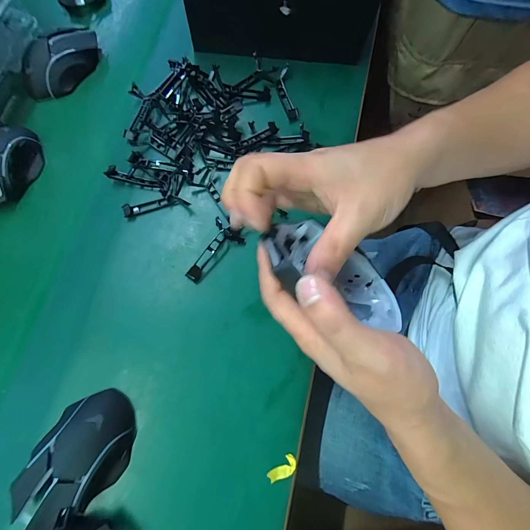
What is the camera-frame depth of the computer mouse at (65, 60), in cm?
40.0
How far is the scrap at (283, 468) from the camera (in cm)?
28.8
